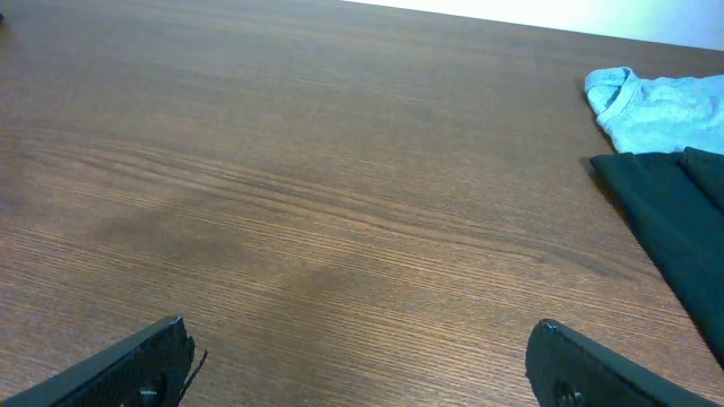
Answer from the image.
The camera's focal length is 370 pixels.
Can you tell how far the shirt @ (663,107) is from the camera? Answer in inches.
Depth: 15.0 in.
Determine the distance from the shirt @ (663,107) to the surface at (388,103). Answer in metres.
approx 0.289 m
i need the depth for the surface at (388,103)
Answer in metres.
0.388 m.
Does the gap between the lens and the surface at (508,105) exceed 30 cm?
yes
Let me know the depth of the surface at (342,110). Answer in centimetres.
Close to 37.5 cm.
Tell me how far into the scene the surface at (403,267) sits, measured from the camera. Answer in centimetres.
Depth: 25.5 cm.
